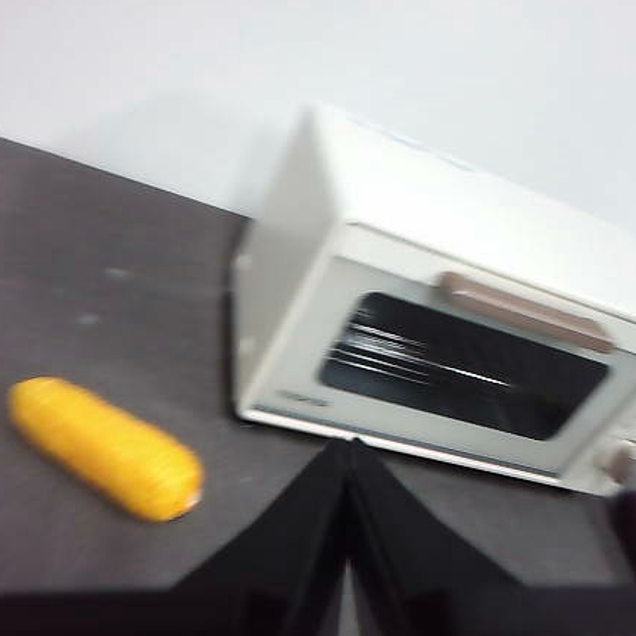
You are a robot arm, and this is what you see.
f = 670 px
Q: Keeping the corn visible while masking the beige handle, from which side of the image should a card slide in: right or left?
A: right
Q: False or true: from the camera, it is false that the corn is right of the beige handle?
A: true
Q: Picture a shutter sliding down over the image from the top. Which gets covered first: the beige handle or the corn?
A: the beige handle
